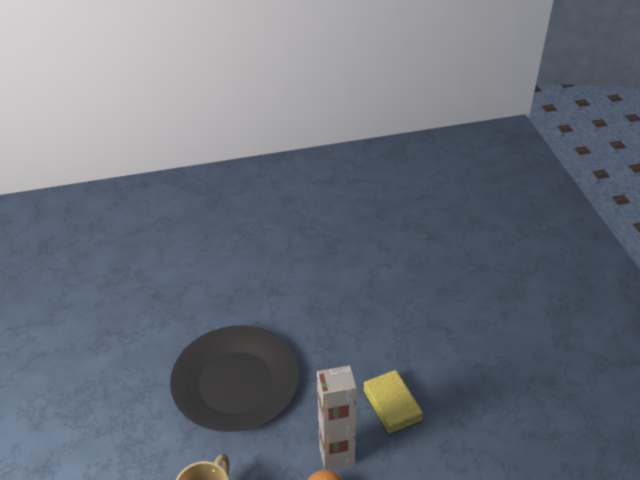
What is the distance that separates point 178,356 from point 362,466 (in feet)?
1.234

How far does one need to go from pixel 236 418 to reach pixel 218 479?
151 millimetres

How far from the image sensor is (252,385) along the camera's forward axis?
1.314 m

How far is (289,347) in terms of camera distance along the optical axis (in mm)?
1349

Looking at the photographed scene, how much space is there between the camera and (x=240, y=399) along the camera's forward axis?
1294mm

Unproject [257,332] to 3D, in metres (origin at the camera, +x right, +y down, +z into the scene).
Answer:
(-0.113, 0.167, 1.378)

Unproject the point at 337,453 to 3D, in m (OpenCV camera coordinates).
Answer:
(0.027, 0.328, 1.171)

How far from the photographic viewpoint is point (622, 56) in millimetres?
3453

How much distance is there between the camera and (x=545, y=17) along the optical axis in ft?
5.581

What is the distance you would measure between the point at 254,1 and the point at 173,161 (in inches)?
16.64

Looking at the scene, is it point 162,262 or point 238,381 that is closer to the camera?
point 238,381

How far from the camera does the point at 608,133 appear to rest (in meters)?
3.303

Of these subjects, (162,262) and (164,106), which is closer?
(162,262)

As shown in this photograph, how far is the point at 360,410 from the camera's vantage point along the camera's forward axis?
1279mm

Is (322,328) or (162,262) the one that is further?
(162,262)

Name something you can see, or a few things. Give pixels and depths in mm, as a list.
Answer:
- plate (234,378): 1325 mm
- sponge (392,402): 1253 mm

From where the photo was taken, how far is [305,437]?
4.080ft

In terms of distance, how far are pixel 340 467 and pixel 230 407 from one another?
8.43 inches
